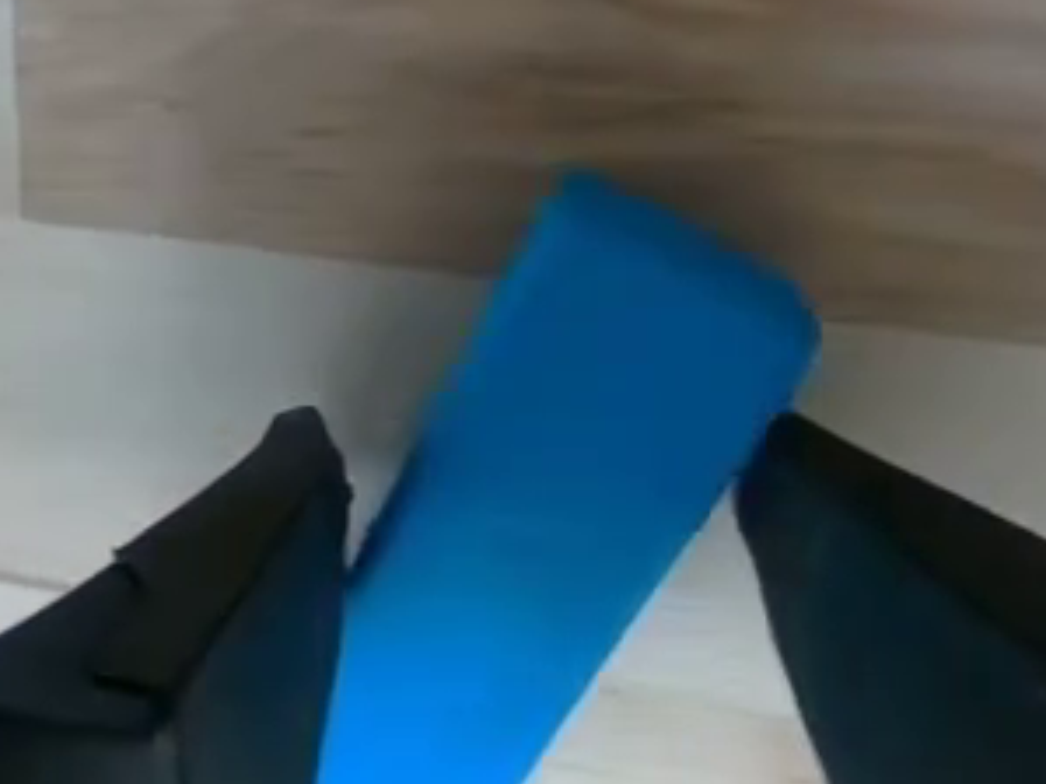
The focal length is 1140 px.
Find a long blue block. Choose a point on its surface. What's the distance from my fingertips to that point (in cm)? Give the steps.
Where the fingertips would meet: pixel (546, 476), depth ≈ 11.0 cm
Long blue block: pixel (620, 386), depth ≈ 8.7 cm
Ahead = object depth − fingertip depth = 8.7 − 11.0 = -2.3 cm
Right of the fingertips ≈ 0.4 cm
Down from the fingertips ≈ -1.1 cm
Straight-line distance = √(ahead² + right² + down²) = √((-2.3)² + 0.4² + (-1.1)²) = 2.6 cm
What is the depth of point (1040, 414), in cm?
9.4
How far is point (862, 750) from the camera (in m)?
0.08
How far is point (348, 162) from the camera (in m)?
0.10
